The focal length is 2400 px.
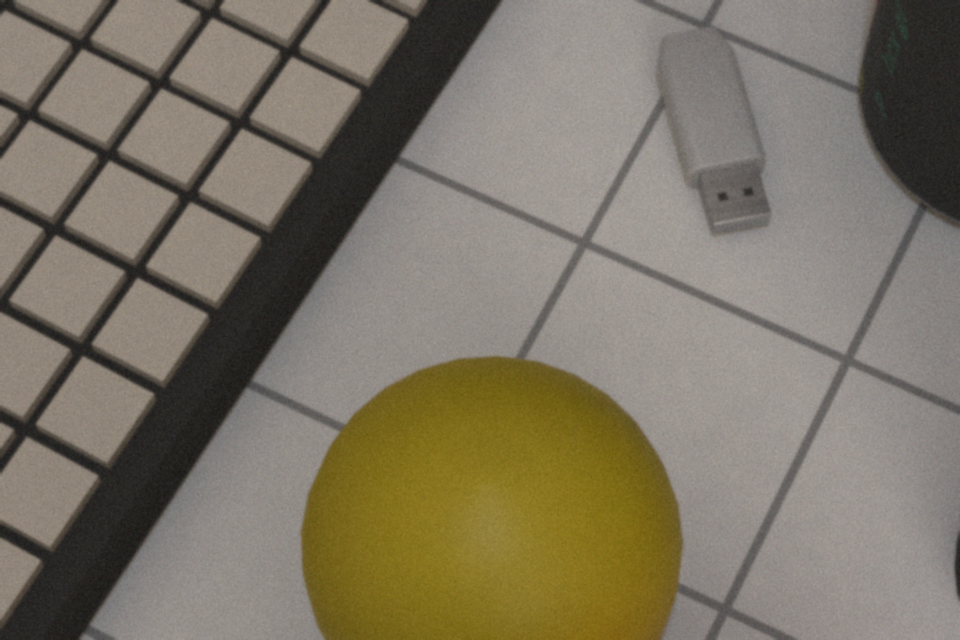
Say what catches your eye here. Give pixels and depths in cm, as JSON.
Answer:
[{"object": "ball", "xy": [491, 513], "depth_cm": 38.9}]

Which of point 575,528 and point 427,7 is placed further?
point 427,7

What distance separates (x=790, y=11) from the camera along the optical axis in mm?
507

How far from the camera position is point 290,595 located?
17.82 inches

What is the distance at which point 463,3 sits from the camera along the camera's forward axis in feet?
1.62

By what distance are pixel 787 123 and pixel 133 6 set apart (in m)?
0.14

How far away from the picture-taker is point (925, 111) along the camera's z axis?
0.46 metres

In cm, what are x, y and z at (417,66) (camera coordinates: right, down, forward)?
(-1.3, -5.1, 48.6)

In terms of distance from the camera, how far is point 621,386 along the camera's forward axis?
470 millimetres

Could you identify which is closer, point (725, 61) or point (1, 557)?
point (1, 557)

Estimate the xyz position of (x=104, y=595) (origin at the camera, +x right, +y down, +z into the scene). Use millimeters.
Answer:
(-70, 52, 449)

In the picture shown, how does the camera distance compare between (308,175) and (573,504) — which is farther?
(308,175)

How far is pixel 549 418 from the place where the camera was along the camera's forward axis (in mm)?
399

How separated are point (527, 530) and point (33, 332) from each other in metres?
0.12

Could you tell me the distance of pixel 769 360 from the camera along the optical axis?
0.47m

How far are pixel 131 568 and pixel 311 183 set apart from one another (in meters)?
0.08

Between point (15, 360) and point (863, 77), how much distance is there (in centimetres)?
17.8

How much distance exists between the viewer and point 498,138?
49.5cm
